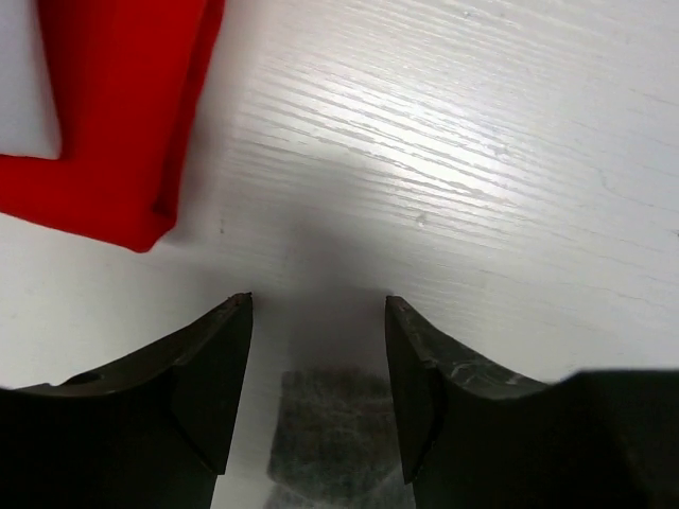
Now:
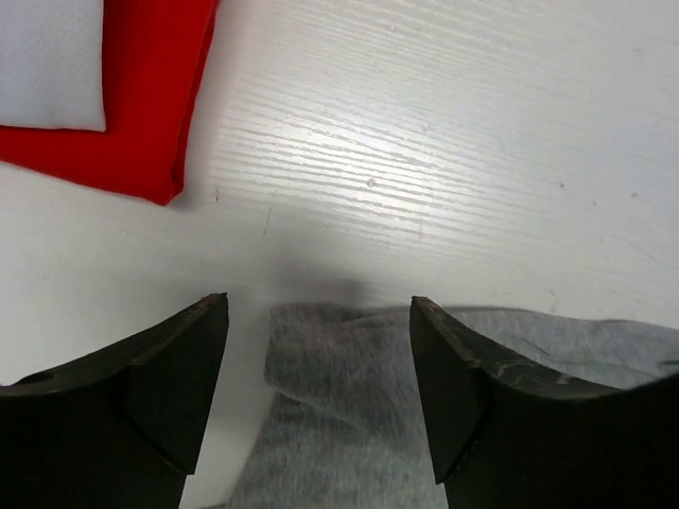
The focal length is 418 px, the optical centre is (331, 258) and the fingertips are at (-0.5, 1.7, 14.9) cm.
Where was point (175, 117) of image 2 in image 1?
[159, 138]
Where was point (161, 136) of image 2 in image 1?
[139, 164]
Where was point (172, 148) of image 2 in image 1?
[154, 179]
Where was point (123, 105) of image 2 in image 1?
[84, 122]
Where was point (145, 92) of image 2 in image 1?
[115, 105]
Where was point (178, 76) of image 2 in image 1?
[164, 82]
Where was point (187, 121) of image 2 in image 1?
[181, 136]
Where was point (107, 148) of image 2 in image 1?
[63, 180]
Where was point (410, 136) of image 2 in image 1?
[478, 161]
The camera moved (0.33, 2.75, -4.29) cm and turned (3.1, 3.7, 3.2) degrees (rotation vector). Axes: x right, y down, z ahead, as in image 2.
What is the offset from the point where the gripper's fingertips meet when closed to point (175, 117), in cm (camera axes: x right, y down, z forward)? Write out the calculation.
In image 1: (159, 138)
Lens distortion: small
With the camera's turn undone = (159, 138) rotated by (-3.1, -3.7, -3.2) degrees = (123, 170)
Disparity in y = 170 - 117 = 53 px
Pixels from centre = 170 - 258 = -88 px
Depth = (focal length * move down - pixels from centre * move ahead) / disparity = (418 * 2.75 - (-88) * (-4.29)) / 53 = (1149.5 - 377.52) / 53 = 771.98 / 53 = 14.6 cm
Right of the camera = (x - centre x) * depth / focal length = (175 - 331) * 14.6 / 418 = -5.4 cm
Down from the camera = (y - centre y) * depth / focal length = (117 - 258) * 14.6 / 418 = -4.9 cm
From the fingertips = (right, down, depth) - fingertips = (-5.4, -4.9, 14.6) - (-0.5, 1.7, 14.9) = (-4.9, -6.6, -0.3) cm
Between the fingers? no
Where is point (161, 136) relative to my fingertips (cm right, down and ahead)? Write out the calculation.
In image 1: (139, 164)
Lens distortion: small
With the camera's turn undone = (139, 164) rotated by (-3.1, -3.7, -3.2) degrees = (103, 197)
Disparity in y = 197 - 136 = 61 px
Pixels from centre = 197 - 258 = -61 px
Depth = (focal length * move down - pixels from centre * move ahead) / disparity = (418 * 2.75 - (-61) * (-4.29)) / 61 = (1149.5 - 261.69) / 61 = 887.81 / 61 = 14.6 cm
Right of the camera = (x - centre x) * depth / focal length = (161 - 331) * 14.6 / 418 = -5.9 cm
Down from the camera = (y - centre y) * depth / focal length = (136 - 258) * 14.6 / 418 = -4.3 cm
From the fingertips = (right, down, depth) - fingertips = (-5.9, -4.3, 14.6) - (-0.5, 1.7, 14.9) = (-5.4, -6.0, -0.3) cm
Between the fingers? no
